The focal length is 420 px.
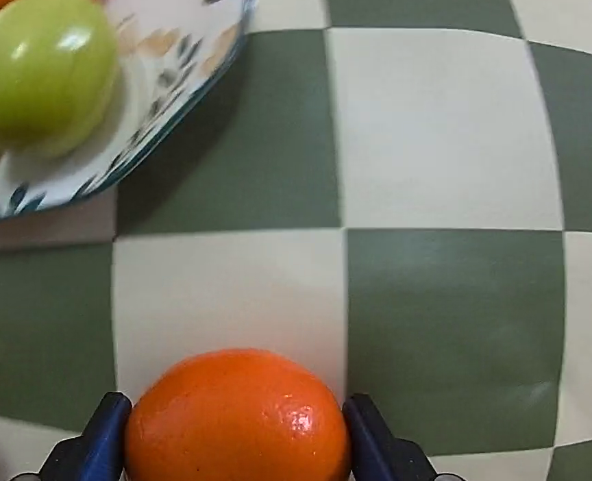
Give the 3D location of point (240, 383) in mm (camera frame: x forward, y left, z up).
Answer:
(93, 12, -33)

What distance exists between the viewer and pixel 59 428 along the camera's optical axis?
13.6 cm

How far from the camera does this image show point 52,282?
14.3cm

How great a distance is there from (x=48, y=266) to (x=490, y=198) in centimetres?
16.4

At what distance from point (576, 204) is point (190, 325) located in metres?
0.145

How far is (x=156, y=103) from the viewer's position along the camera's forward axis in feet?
0.435

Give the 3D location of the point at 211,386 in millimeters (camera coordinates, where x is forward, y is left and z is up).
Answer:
(92, 19, -34)

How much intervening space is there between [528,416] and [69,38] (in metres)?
0.190

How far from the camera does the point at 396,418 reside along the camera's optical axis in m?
0.127

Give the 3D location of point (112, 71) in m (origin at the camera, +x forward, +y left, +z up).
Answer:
(0.117, 0.056, 0.055)

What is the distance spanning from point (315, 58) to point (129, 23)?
75 millimetres

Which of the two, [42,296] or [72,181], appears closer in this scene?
[72,181]

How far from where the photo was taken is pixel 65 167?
12.9 cm

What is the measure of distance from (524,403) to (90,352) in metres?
0.158

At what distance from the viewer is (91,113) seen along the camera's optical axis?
4.56 inches

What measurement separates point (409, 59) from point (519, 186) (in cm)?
5.8

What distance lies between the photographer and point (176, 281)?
139mm

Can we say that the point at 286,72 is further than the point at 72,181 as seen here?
Yes

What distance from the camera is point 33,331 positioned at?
0.465ft

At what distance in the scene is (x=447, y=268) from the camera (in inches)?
5.16

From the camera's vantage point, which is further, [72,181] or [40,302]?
[40,302]
